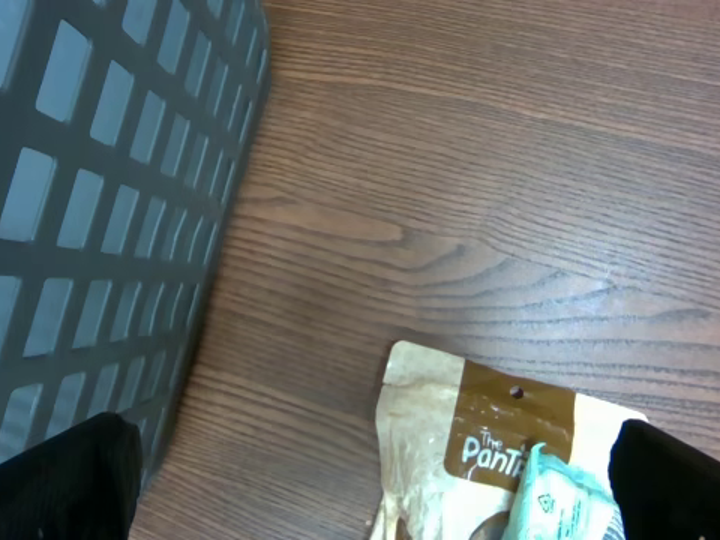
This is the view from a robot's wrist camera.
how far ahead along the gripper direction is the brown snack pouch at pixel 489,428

~0.136 m.

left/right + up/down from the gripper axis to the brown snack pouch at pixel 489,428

Right by 0.069 m / down by 0.127 m.

